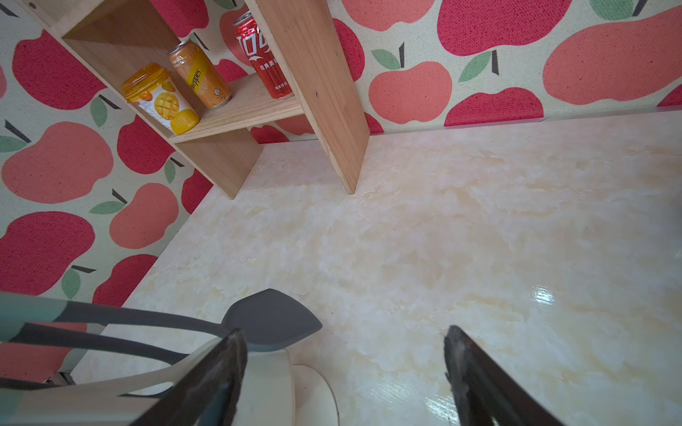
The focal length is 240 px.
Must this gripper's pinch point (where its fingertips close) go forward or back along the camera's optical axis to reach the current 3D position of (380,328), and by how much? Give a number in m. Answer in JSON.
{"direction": "forward", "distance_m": 0.257}

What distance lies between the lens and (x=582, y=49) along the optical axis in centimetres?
38.3

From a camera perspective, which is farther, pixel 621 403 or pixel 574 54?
pixel 574 54

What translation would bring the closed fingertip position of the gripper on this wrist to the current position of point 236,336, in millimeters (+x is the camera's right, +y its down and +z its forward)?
(-40, -5, -6)

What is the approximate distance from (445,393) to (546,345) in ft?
0.414

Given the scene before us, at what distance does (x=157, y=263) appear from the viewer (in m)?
0.656

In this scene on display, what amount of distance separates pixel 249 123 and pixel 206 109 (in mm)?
202

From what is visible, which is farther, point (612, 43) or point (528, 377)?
point (612, 43)

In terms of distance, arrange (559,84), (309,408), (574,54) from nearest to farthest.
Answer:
(309,408) < (574,54) < (559,84)

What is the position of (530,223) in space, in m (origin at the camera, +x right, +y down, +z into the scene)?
(0.280, 0.026, 0.356)

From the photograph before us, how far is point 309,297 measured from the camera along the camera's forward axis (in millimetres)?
424

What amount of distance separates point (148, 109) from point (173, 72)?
0.403 feet

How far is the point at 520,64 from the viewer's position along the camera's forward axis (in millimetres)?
426

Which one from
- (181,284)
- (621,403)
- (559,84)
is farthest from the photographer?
(181,284)

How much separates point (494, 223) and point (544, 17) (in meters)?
0.310

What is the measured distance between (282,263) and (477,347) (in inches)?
17.66

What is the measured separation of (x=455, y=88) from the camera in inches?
19.42

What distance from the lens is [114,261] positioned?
0.636 m

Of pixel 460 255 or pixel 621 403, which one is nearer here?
pixel 621 403

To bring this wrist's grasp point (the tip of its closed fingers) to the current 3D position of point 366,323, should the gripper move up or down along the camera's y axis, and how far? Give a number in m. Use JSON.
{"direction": "down", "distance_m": 0.117}

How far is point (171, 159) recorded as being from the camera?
0.739 m

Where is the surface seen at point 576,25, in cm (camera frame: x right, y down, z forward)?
(36.1, -25.9, 36.6)

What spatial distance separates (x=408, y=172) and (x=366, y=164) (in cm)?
10.8

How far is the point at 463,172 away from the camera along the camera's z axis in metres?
0.454

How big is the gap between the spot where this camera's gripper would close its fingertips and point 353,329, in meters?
0.298

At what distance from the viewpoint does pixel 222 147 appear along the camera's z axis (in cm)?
66.4

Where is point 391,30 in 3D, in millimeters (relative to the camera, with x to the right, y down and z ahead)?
(94, -316, 463)
